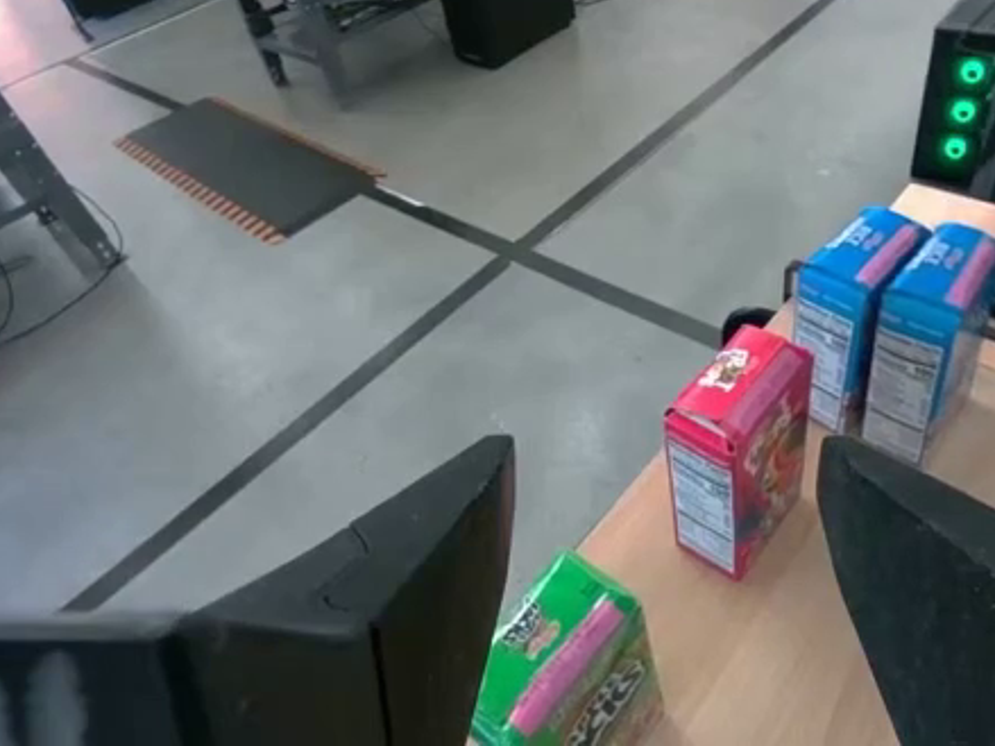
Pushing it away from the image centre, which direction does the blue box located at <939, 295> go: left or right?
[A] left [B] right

[B] right

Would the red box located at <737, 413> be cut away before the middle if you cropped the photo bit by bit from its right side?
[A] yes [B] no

[A] yes

